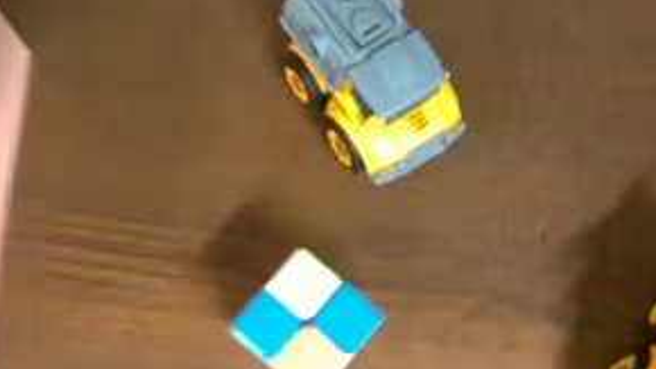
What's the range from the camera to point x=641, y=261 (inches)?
16.3
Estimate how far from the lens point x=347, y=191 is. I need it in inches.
16.2
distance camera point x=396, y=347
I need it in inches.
15.5
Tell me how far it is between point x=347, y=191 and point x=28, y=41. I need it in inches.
8.2
